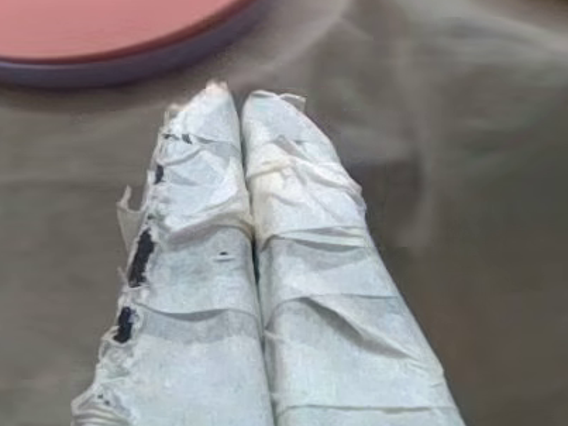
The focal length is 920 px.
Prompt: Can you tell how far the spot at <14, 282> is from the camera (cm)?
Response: 36.6 centimeters.

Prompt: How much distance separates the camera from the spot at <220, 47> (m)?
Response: 0.403 meters.

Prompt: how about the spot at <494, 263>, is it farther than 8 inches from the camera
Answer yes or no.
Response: Yes.

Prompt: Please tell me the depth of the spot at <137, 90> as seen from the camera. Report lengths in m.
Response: 0.384 meters.

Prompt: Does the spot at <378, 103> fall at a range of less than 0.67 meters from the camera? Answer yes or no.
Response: Yes.

